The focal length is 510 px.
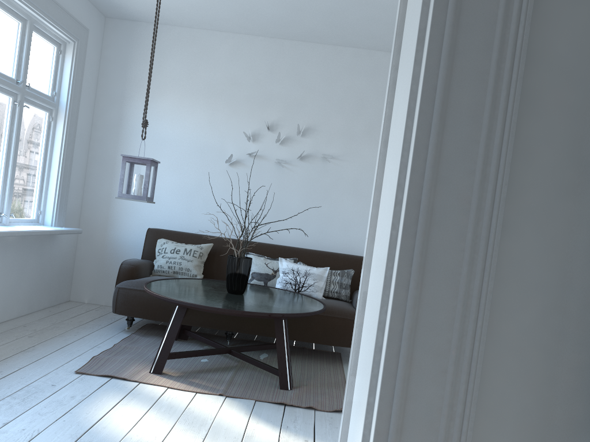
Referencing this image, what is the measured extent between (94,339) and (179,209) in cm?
162

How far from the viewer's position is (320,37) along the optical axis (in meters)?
4.78

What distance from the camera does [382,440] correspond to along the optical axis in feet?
3.06

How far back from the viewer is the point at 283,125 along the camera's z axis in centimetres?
495

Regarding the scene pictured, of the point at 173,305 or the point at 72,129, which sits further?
the point at 72,129

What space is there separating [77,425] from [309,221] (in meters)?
2.99

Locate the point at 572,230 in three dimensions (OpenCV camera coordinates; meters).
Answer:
(0.52, 0.00, 0.97)

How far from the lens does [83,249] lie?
5.04 metres

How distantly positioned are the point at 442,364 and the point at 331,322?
10.2 ft

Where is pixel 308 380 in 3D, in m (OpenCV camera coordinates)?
(0.09, 1.03, 3.48)

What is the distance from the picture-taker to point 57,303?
15.8 feet

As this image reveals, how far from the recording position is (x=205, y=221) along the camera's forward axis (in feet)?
16.4

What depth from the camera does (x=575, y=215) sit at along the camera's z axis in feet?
3.17

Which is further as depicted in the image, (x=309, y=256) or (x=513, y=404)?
(x=309, y=256)

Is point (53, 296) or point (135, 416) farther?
point (53, 296)

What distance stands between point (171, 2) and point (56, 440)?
363cm

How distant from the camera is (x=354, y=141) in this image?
16.2ft

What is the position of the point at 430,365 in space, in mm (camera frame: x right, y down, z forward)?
(245, 244, 925)

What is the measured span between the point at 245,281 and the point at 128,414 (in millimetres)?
1310

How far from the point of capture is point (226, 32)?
4.96 meters

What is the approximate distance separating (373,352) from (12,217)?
3.91 metres

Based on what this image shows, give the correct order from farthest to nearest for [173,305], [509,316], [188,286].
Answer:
[173,305] → [188,286] → [509,316]

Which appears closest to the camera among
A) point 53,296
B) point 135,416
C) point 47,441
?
point 47,441
